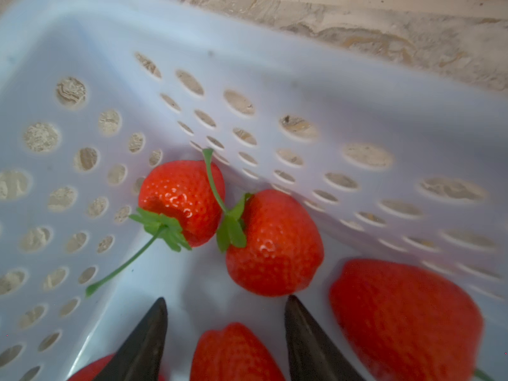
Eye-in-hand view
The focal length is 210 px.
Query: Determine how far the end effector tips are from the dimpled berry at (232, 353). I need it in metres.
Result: 0.016m
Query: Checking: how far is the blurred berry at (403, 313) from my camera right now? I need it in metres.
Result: 0.065m
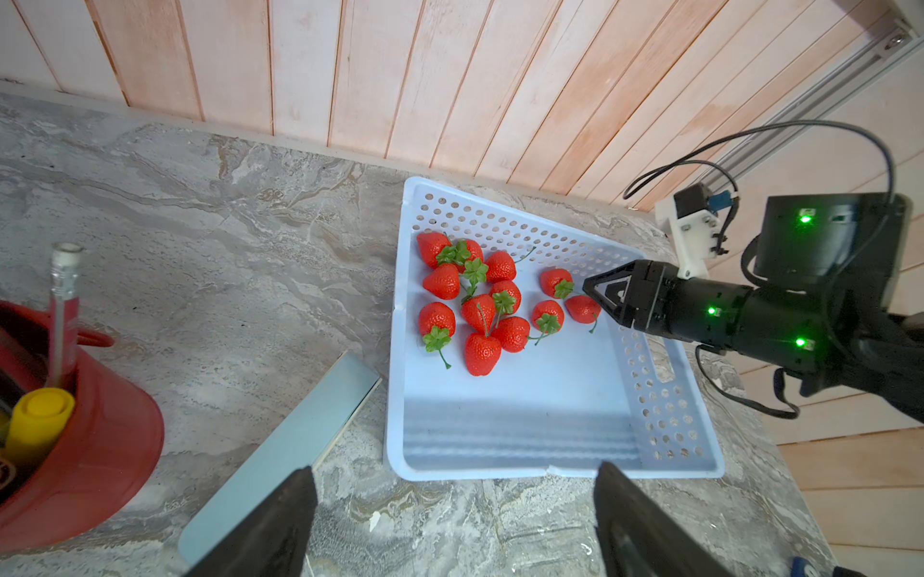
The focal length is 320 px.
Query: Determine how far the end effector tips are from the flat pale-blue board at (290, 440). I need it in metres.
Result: 0.157m
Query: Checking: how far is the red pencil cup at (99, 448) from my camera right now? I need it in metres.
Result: 0.153m
